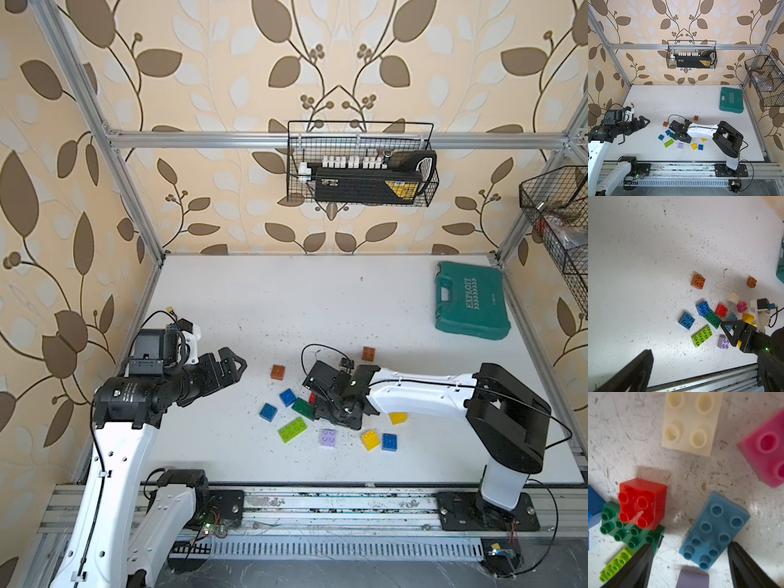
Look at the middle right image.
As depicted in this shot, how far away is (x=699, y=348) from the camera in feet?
1.071

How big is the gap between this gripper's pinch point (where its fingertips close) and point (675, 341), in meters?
0.222

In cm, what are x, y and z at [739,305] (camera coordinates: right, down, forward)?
(20.0, 3.9, 37.4)

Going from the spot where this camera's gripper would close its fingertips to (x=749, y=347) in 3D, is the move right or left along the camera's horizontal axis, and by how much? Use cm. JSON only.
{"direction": "right", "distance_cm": 14.7}

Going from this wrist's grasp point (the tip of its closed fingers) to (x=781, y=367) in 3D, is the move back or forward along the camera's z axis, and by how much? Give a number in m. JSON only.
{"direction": "back", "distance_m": 0.033}

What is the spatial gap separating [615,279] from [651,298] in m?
0.077

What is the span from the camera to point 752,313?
418 millimetres

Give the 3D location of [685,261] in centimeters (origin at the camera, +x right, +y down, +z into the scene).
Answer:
(0.1, -8.5, 31.2)

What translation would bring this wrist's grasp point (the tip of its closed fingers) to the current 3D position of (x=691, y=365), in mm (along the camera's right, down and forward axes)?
(1, 143, 222)

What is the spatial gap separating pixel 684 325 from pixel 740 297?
24.9 cm

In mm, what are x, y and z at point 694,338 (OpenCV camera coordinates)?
(27, 117, 311)

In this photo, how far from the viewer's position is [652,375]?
280 millimetres

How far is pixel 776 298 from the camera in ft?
1.604

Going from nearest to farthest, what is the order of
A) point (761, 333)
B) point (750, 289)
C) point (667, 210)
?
point (761, 333) < point (667, 210) < point (750, 289)

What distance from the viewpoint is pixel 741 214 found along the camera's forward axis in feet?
1.311

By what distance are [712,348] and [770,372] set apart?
0.984 feet

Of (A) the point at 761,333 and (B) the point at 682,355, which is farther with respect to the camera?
(B) the point at 682,355

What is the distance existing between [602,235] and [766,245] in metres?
0.598

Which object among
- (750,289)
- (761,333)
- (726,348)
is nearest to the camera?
(761,333)

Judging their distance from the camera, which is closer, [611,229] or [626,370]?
[626,370]

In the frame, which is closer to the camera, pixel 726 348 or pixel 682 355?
pixel 682 355

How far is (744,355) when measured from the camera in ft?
1.305

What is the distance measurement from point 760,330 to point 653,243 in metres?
0.341

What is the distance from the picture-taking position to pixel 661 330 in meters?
0.288

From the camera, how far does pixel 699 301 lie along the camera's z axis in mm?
328

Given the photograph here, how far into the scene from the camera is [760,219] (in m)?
0.448

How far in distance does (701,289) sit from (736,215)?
0.315 metres
